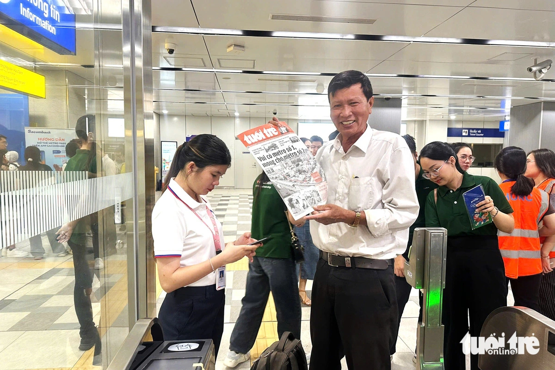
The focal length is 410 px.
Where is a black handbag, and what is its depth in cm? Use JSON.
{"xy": [295, 244], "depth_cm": 222.9}
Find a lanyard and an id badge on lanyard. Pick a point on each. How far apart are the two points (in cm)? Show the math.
Lanyard: pixel (211, 217), depth ≈ 163.5 cm
Id badge on lanyard: pixel (215, 237), depth ≈ 158.9 cm
Offset in the image plane ≈ 7.7 cm
Depth offset = 163.5 - 158.9 = 4.6 cm
Straight-line distance = √(offset in the image plane² + depth offset²) = √(7.7² + 4.6²) = 9.0 cm
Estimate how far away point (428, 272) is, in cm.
141.9
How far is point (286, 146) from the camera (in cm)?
140.8
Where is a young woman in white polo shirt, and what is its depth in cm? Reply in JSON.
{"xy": [194, 242], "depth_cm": 148.7}
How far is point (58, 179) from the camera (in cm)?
90.6
